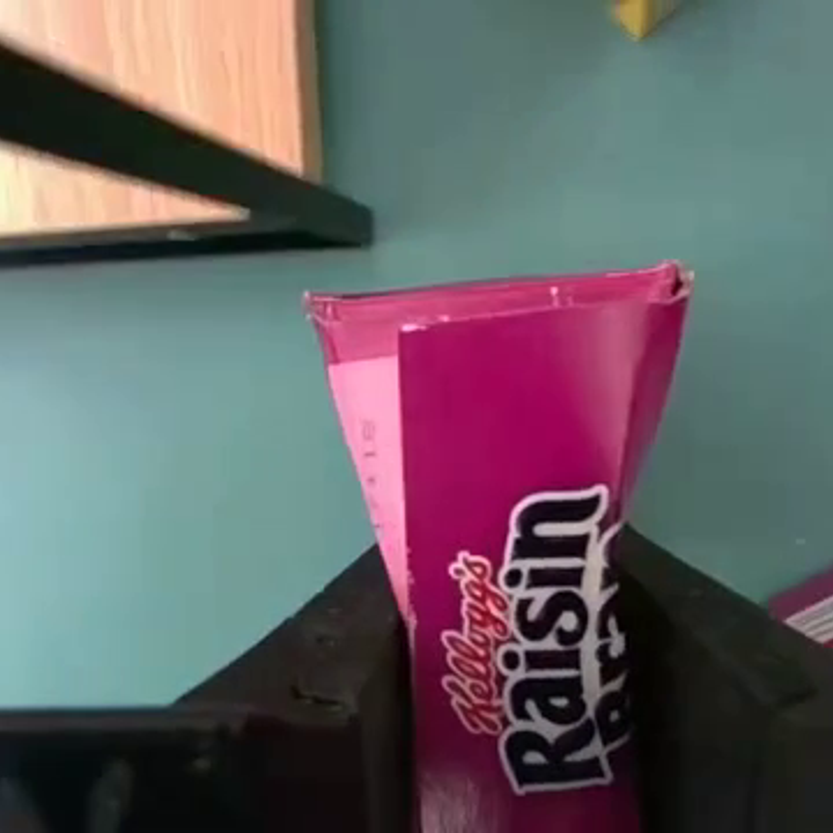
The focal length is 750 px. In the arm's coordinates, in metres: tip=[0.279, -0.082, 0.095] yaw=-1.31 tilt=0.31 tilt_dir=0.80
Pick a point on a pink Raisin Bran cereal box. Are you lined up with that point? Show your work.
Pink Raisin Bran cereal box: pixel (510, 577)
Going straight down, the gripper lands at: (511, 555)
Offset right in the image ≈ 0.003 m
Offset up in the image ≈ 0.007 m (as if seen from straight overhead; perspective puts the point's pixel below the landing spot)
Image right, in the arm's axes = (cos(yaw), sin(yaw)) = (cos(-1.31), sin(-1.31)) = (0.258, -0.966)
Image up, in the arm's axes = (-sin(yaw), cos(yaw)) = (0.966, 0.258)
Move = offset right · image right + offset up · image up = 0.003 · (0.258, -0.966) + 0.007 · (0.966, 0.258) = (0.008, -0.001) m
Target = tip + move = (0.279, -0.082) + (0.008, -0.001) = (0.287, -0.083) m
Distance to move = √(0.008² + (-0.001)²) = 0.008 m
Lined up (within 0.02 m)? 0.008 < 0.02, so yes
